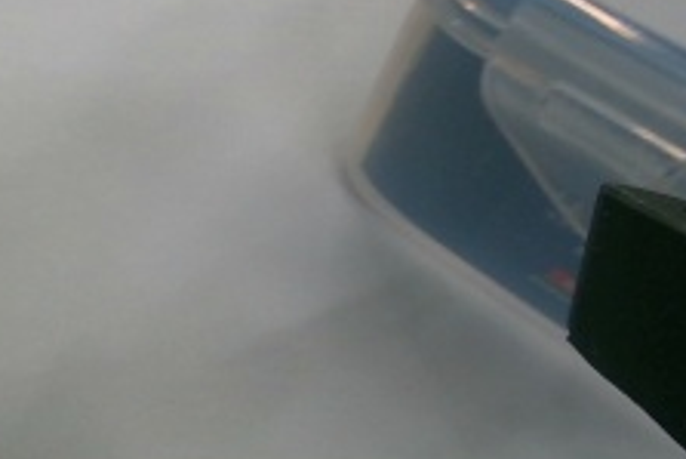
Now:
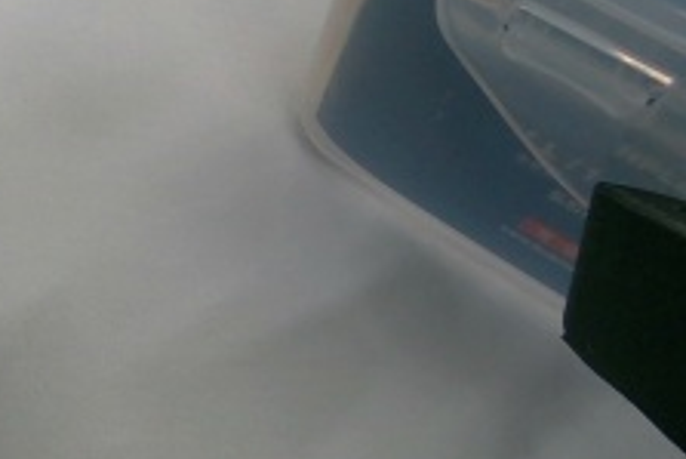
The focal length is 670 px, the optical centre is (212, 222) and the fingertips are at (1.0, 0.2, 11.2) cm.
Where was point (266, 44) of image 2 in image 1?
[313, 96]
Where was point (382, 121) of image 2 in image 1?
[423, 174]
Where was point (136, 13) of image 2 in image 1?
[197, 61]
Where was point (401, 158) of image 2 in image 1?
[439, 208]
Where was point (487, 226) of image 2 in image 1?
[516, 274]
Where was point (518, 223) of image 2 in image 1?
[545, 273]
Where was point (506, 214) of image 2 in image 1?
[534, 264]
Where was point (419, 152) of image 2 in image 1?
[456, 204]
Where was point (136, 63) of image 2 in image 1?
[196, 106]
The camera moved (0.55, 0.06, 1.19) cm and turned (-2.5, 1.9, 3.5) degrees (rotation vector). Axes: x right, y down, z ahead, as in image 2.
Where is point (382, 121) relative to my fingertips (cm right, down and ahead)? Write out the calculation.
Same point in image 1: (423, 174)
Lens distortion: small, but the point shifts too little to triangulate reliably
Depth ~ 11.9 cm
Right of the camera = (x - centre x) * depth / focal length = (382 - 212) * 11.9 / 670 = 3.0 cm
Down from the camera = (y - centre y) * depth / focal length = (121 - 222) * 11.9 / 670 = -1.8 cm
Offset = (right, down, depth) - fingertips = (3.0, -1.8, 11.9) - (1.0, 0.2, 11.2) = (2.0, -2.0, 0.7) cm
Between the fingers? maybe
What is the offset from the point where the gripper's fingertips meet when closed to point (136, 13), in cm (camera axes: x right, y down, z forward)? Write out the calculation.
Same point in image 1: (197, 61)
Lens distortion: small
Corrected for the turn = (197, 61) rotated by (2.5, -1.9, -3.5) degrees = (164, 31)
Parallax in x = 164 - 136 = 28 px
Pixels from centre = 164 - 212 = -48 px
Depth = (focal length * move right - pixels from centre * move ahead) / parallax = (670 * 0.55 - (-48) * 1.19) / 28 = (368.5 - (-57.12)) / 28 = 425.62 / 28 = 15.2 cm
Right of the camera = (x - centre x) * depth / focal length = (136 - 212) * 15.2 / 670 = -1.7 cm
Down from the camera = (y - centre y) * depth / focal length = (13 - 222) * 15.2 / 670 = -4.7 cm
Offset = (right, down, depth) - fingertips = (-1.7, -4.7, 15.2) - (1.0, 0.2, 11.2) = (-2.7, -4.9, 4.0) cm
Between the fingers? no
